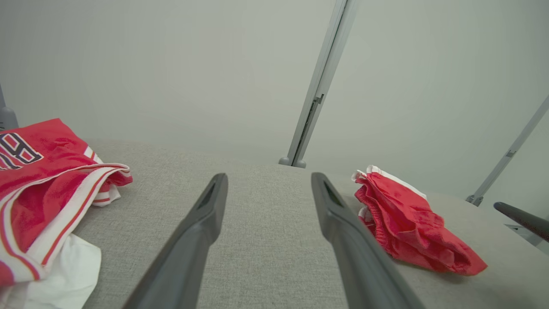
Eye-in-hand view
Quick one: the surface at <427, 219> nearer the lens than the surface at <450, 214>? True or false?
true
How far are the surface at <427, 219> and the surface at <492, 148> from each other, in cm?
around 98.9 centimetres
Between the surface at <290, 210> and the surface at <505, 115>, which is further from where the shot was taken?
the surface at <505, 115>
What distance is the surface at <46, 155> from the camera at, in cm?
around 26.4 centimetres
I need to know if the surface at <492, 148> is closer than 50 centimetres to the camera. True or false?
false
